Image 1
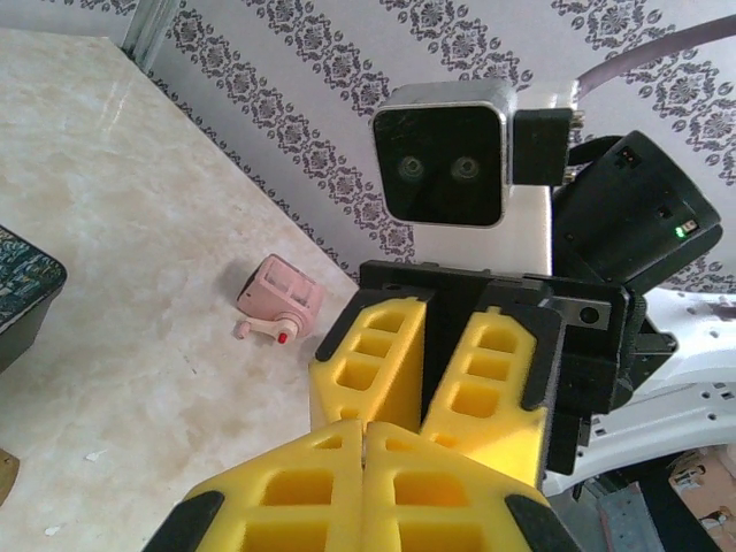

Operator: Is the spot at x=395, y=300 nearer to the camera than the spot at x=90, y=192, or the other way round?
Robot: The nearer one is the spot at x=395, y=300.
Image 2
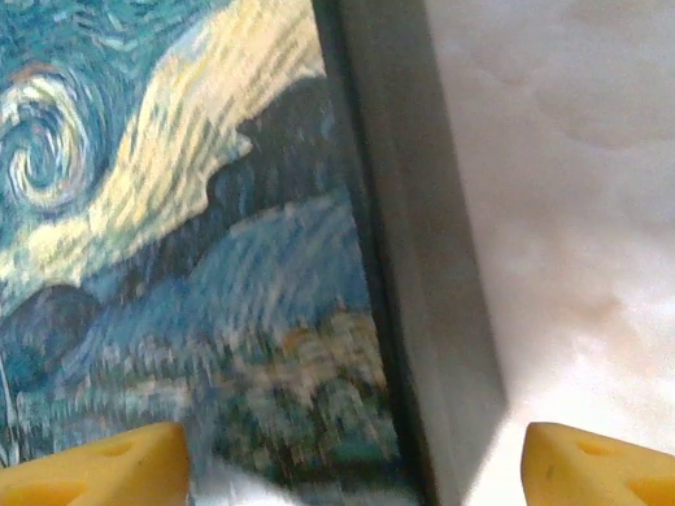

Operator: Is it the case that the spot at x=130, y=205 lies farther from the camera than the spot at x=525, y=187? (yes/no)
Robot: no
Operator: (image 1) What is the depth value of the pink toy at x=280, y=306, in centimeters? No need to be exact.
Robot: About 50cm from the camera.
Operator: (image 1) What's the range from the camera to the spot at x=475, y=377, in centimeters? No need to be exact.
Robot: Somewhere near 12cm.
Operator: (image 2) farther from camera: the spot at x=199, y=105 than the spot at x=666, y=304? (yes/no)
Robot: no
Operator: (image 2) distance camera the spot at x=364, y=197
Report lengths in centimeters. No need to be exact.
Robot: I'd say 8cm.
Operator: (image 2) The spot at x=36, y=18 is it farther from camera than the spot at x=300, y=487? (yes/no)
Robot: yes
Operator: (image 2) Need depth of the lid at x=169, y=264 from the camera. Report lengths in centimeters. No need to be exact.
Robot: I'd say 10cm.
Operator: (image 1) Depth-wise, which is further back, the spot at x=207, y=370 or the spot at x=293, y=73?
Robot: Looks like the spot at x=293, y=73.
